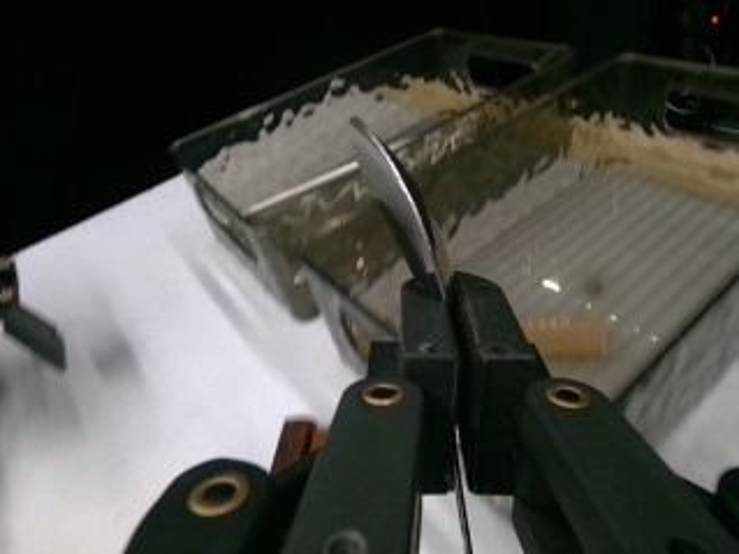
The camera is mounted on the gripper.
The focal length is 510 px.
(1) Point (705, 436) — depth? A rough figure will do.
Solution: 8 in
(2) the depth at point (121, 290)? A rough figure will do.
Solution: 15 in
(3) Can you tell how far point (228, 309) is from the camera? A rough figure will do.
Solution: 13 in
(4) Is the camera more than 27 in away from point (344, 79)?
Solution: No
